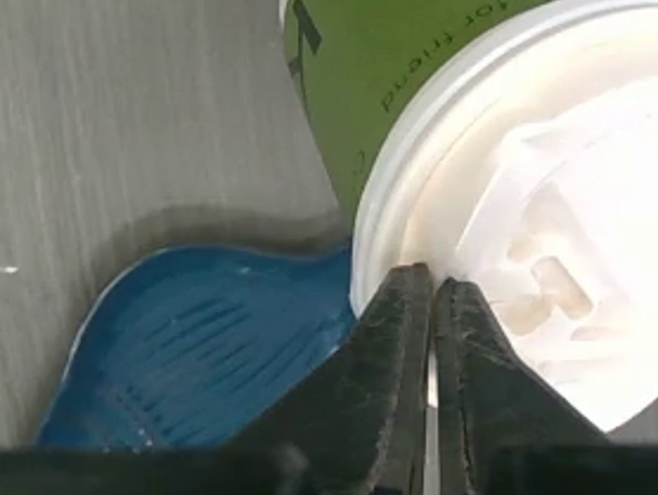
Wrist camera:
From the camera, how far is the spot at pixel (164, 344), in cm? The z-distance from the camera to the spot at pixel (164, 344) is 47.9 cm.
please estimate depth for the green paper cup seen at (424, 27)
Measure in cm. The camera is separated from the green paper cup seen at (424, 27) by 15.8 cm.
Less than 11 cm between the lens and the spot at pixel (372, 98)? No.
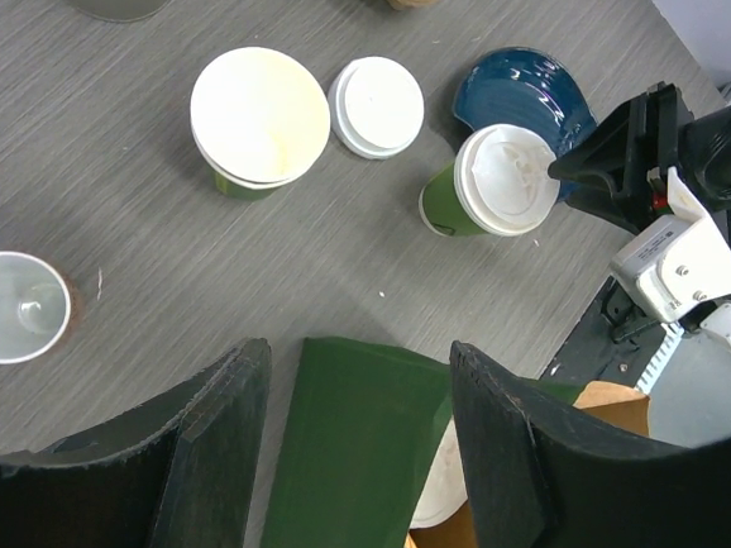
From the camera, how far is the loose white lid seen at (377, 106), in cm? The z-distance from the camera to the loose white lid seen at (377, 106) is 45.5 cm.
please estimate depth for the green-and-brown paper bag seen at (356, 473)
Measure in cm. The camera is separated from the green-and-brown paper bag seen at (356, 473) by 25.1 cm.
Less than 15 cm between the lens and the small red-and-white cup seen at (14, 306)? No.
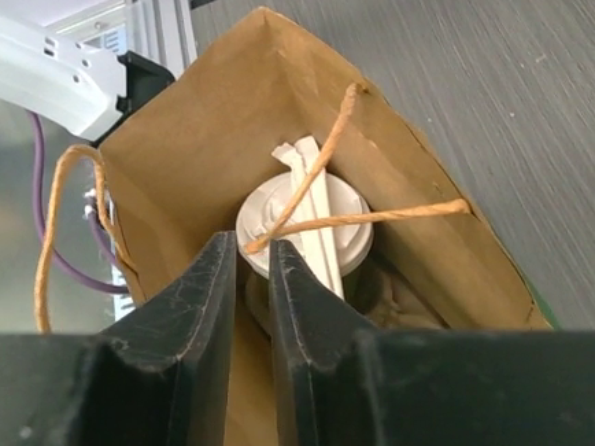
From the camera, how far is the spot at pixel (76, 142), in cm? The z-distance from the camera to the spot at pixel (76, 142) is 62.1 cm.
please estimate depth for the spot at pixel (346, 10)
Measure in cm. The camera is separated from the spot at pixel (346, 10) by 59.7 cm.
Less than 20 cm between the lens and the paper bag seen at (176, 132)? No.
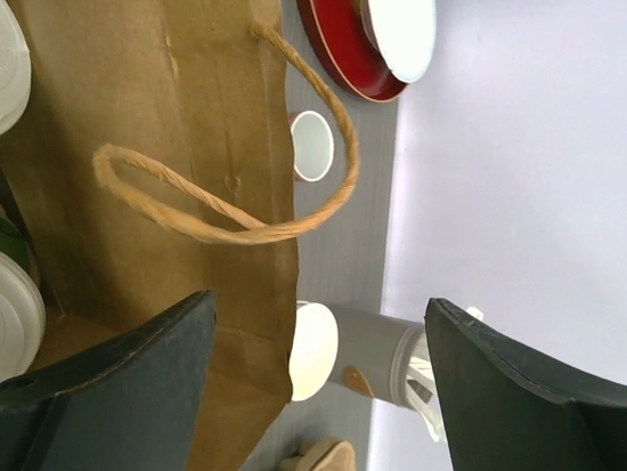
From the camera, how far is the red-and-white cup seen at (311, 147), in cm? The z-distance from the camera to the red-and-white cup seen at (311, 147) is 47.4 cm.
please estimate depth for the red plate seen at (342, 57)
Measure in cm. The camera is separated from the red plate seen at (342, 57) by 60.2 cm.
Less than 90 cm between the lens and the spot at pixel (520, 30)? Yes.
